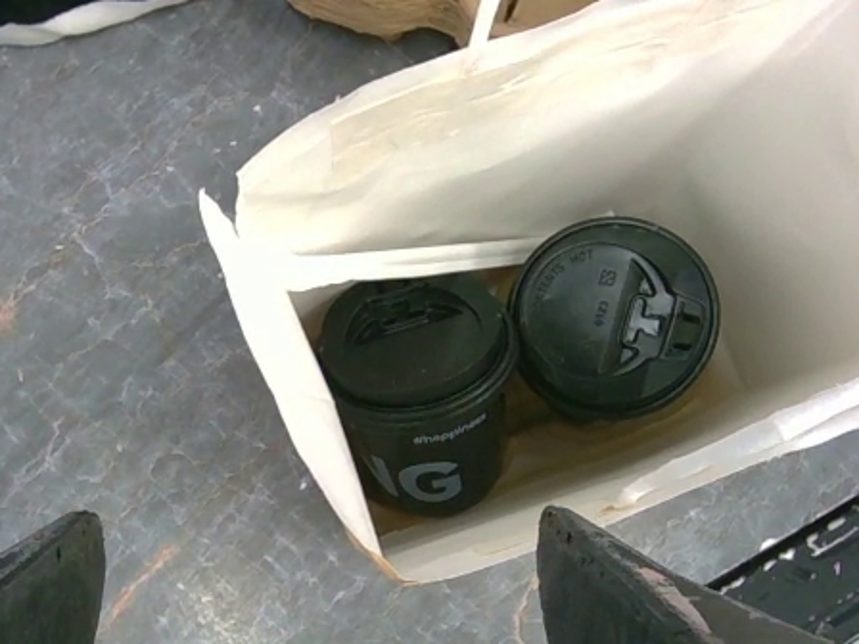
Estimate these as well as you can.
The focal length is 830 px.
Hey, how wide's the black cup located at (616,305) in mm? Digits only.
82
